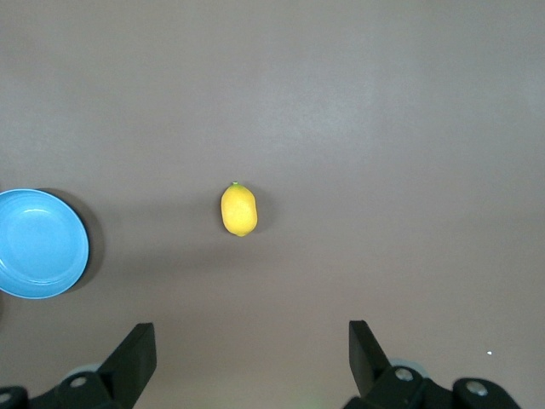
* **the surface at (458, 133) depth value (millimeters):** 591
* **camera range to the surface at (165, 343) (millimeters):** 632
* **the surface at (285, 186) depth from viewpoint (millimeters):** 595
